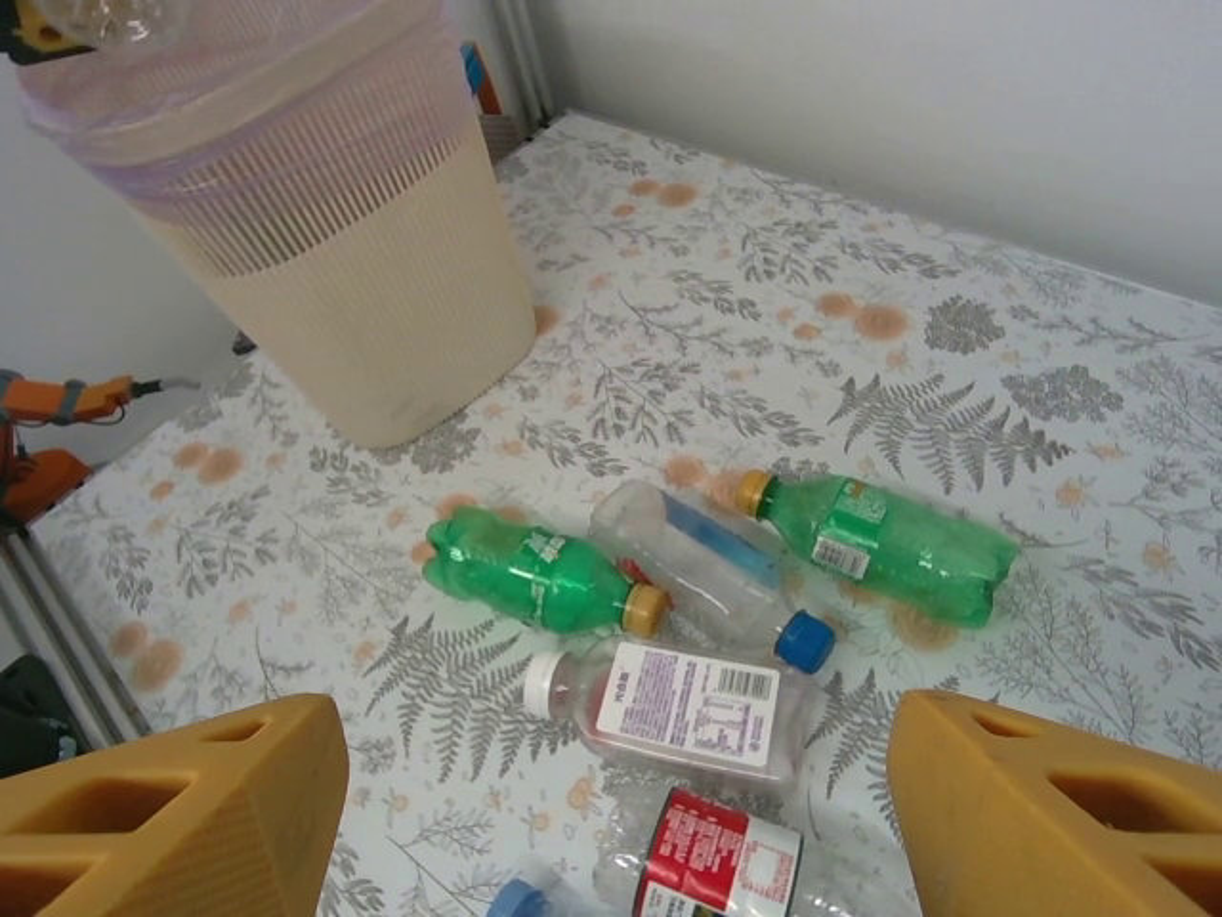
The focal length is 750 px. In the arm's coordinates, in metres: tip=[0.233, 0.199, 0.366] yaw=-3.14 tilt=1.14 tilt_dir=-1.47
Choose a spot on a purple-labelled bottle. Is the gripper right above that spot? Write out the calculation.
Purple-labelled bottle: pixel (680, 705)
Where the gripper would land: below the image
Offset right in the image: about -0.026 m
Offset up in the image: about 0.116 m
Image right, in the arm's axes = (cos(yaw), sin(yaw)) = (cos(-3.14), sin(-3.14)) = (-1.000, -0.002)
Image up, in the arm's axes = (-sin(yaw), cos(yaw)) = (0.002, -1.000)
Move = offset right * image right + offset up * image up = -0.026 * (-1.000, -0.002) + 0.116 * (0.002, -1.000) = (0.026, -0.116) m
New position = tip + move = (0.233, 0.199) + (0.026, -0.116) = (0.259, 0.083) m
Distance to move = sqrt(0.026^2 + (-0.116)^2) = 0.119 m
Lined up (within 0.02 m)? 0.119 >= 0.02, so no
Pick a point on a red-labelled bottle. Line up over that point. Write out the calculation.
Red-labelled bottle: pixel (728, 851)
Where the gripper would land: below the image
Offset right in the image: about -0.005 m
Offset up in the image: about 0.040 m
Image right, in the arm's axes = (cos(yaw), sin(yaw)) = (cos(-3.14), sin(-3.14)) = (-1.000, -0.002)
Image up, in the arm's axes = (-sin(yaw), cos(yaw)) = (0.002, -1.000)
Move = offset right * image right + offset up * image up = -0.005 * (-1.000, -0.002) + 0.040 * (0.002, -1.000) = (0.005, -0.040) m
New position = tip + move = (0.233, 0.199) + (0.005, -0.040) = (0.238, 0.159) m
Distance to move = sqrt(0.005^2 + (-0.040)^2) = 0.040 m
Lined up before the move (within 0.02 m)? 0.040 >= 0.02, so no
